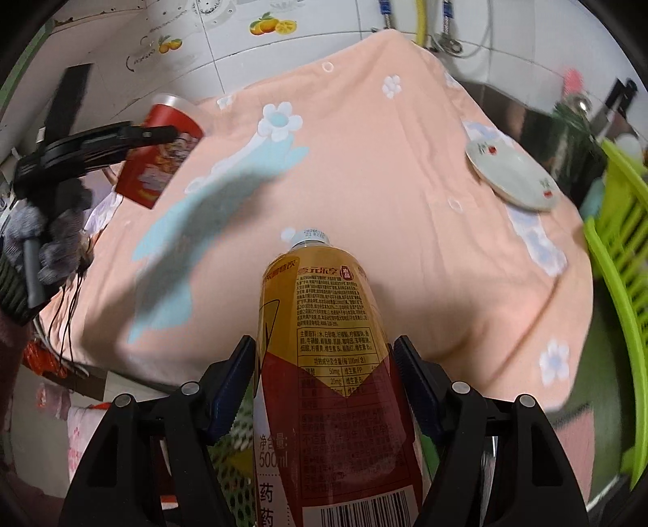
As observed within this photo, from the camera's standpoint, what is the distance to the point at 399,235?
275 millimetres

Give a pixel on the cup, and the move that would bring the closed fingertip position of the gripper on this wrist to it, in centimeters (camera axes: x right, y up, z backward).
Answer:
[160,157], offset (-15.8, 15.1, -5.5)

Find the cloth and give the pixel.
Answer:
(384, 182)

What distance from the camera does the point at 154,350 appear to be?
9.51 inches

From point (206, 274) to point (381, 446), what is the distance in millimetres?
283

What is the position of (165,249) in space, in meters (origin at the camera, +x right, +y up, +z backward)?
(-0.247, 0.040, -0.333)

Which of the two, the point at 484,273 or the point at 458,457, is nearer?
the point at 458,457

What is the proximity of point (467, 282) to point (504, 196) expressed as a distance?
181 mm

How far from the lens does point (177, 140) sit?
0.19 meters

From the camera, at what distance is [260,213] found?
0.34 m

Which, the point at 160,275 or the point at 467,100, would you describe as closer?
the point at 160,275

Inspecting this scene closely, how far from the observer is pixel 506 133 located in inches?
14.93

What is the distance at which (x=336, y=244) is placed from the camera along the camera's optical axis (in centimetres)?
28.3

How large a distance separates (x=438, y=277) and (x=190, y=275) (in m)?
0.29

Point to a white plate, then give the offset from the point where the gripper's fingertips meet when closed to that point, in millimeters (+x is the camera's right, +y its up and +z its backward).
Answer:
[512,172], offset (336, 221, -190)

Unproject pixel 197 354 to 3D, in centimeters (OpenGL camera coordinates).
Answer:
(-13.5, -8.5, -23.4)

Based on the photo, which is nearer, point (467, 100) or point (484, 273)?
point (484, 273)

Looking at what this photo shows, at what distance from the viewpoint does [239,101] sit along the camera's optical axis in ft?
1.42

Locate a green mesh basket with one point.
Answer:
(230, 474)

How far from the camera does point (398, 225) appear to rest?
284 mm

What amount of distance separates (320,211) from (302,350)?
0.25 metres
